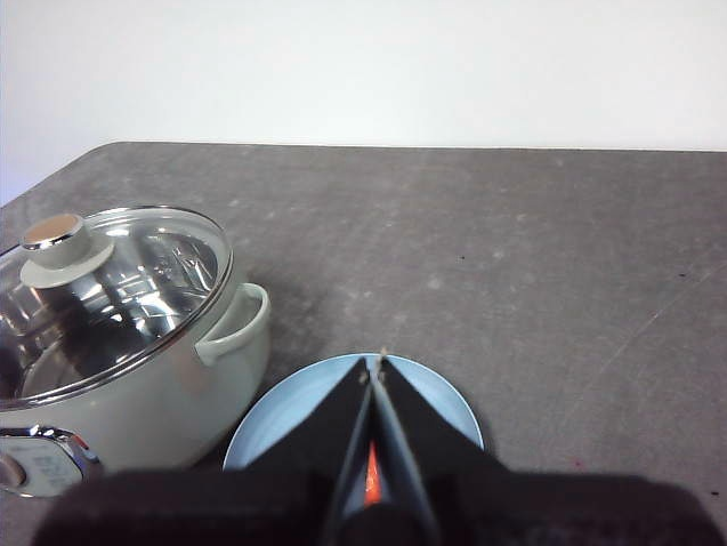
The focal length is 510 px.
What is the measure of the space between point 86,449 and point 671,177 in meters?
0.70

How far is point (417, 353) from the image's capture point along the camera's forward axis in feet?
1.61

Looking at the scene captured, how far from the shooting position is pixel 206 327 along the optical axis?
376 mm

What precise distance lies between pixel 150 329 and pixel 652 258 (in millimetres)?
525

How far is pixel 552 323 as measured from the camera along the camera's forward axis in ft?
1.62

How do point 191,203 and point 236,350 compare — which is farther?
point 191,203

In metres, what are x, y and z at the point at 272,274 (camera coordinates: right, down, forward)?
(-0.109, 0.002, 0.617)

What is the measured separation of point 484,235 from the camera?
617mm

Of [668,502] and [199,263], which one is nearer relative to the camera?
[668,502]

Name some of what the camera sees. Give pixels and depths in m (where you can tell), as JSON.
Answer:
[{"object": "steamer", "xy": [124, 342], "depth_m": 0.511}, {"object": "blue plate", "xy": [443, 400], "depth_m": 0.429}, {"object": "pumpkin", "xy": [372, 476]}]

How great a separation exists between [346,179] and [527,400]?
453 mm

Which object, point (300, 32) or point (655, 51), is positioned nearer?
point (655, 51)

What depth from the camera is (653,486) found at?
5.7 centimetres

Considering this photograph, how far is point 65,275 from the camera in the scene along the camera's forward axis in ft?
1.24

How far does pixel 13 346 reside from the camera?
434 mm

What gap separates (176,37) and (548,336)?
0.75 m

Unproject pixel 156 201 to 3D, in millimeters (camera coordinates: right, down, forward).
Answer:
(-318, -110, 802)

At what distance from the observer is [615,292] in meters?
0.51
